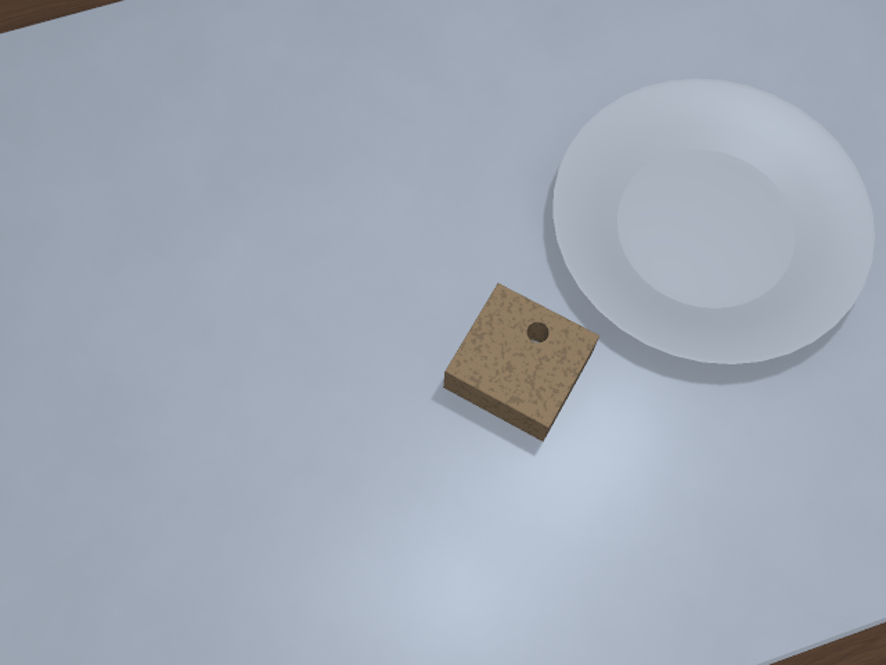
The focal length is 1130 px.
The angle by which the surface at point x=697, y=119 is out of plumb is 66°.
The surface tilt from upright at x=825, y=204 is 67°.
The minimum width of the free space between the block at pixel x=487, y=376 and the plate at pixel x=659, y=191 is 0.013 metres.
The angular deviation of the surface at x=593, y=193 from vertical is 66°.
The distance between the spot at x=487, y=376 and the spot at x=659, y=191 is 0.164 metres.
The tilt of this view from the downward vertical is 22°.
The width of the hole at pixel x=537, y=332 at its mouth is 0.012 metres.
